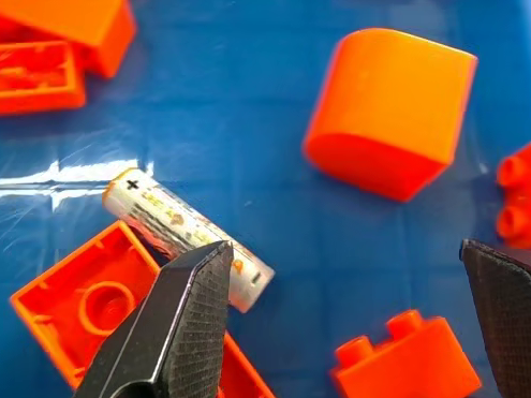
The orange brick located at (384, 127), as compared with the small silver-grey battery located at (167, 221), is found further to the right in the image.
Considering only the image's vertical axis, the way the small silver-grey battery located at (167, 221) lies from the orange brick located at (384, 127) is down.
